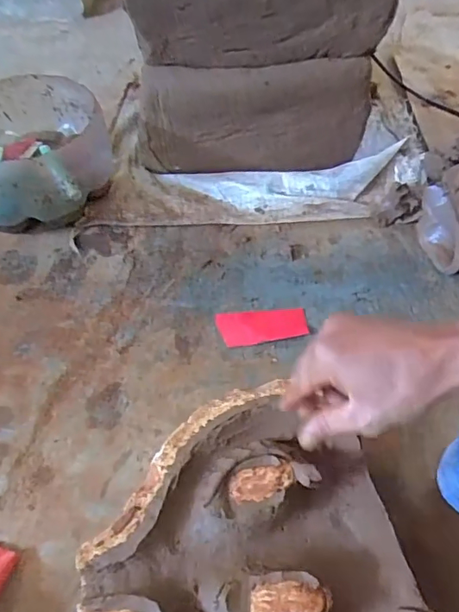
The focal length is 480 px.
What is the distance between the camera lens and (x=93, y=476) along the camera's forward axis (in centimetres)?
49.0

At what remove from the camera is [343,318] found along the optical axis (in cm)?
37.1

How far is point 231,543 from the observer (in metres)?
0.408

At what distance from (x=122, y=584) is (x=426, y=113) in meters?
0.835

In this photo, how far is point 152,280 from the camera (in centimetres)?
65.3

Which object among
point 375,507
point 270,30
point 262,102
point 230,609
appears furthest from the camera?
point 262,102

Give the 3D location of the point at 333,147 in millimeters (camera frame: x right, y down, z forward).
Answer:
(156, -238, 741)

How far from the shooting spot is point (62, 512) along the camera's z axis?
46.6cm

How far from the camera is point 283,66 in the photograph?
0.644 meters

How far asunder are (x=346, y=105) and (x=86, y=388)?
20.09 inches

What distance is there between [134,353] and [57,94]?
458mm

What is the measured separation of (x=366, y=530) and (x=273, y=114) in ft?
1.782

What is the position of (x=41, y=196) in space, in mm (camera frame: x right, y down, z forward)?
(-245, -142, 636)

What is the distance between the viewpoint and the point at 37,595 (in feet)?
1.387

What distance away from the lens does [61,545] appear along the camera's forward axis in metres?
0.445

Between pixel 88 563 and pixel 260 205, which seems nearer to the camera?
pixel 88 563

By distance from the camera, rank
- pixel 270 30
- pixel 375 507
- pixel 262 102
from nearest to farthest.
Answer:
pixel 375 507, pixel 270 30, pixel 262 102

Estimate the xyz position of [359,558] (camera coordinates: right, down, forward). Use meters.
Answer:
(0.110, 0.214, 0.403)

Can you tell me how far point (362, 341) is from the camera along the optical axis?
35.3 centimetres

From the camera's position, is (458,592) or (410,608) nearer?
(410,608)

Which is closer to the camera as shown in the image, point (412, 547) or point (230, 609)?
point (230, 609)

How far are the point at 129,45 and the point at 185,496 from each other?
954 millimetres

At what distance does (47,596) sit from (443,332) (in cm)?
40.5
